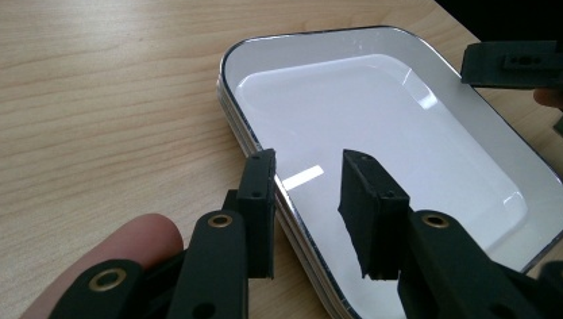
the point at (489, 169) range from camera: 18.0 cm
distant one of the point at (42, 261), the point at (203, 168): the point at (203, 168)
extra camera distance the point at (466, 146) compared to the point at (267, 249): 10.8 cm
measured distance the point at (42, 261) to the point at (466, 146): 22.2 cm
